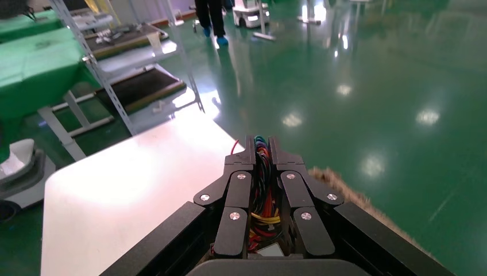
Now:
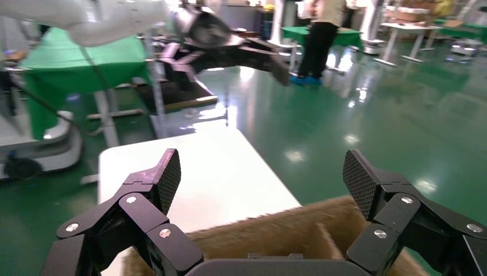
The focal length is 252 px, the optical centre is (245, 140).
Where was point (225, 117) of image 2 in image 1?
[197, 101]
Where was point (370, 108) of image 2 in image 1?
[356, 52]
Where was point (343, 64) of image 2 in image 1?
[317, 13]
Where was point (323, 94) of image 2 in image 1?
[303, 50]
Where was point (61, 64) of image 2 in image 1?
out of view
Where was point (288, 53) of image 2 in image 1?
[256, 16]
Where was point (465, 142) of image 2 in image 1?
[463, 62]
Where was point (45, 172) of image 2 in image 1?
[23, 209]
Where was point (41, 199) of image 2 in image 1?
[25, 239]
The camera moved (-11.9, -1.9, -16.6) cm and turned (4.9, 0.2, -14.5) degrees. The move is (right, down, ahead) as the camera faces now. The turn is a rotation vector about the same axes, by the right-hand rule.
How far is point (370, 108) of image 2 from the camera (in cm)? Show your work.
In image 1: (356, 52)
Lens distortion: small
Corrected for the turn = (356, 52) rotated by (-4.9, -0.2, 14.5) degrees = (368, 105)
Disparity in y = 105 - 108 = -3 px, too small to triangulate
Estimated depth ~ 303.1 cm
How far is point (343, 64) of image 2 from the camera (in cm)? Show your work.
In image 1: (317, 13)
Lens distortion: small
Corrected for the turn = (317, 13) rotated by (-4.9, -0.2, 14.5) degrees = (339, 60)
Disparity in x = 339 - 343 = -4 px, too small to triangulate
Estimated depth ~ 450.7 cm
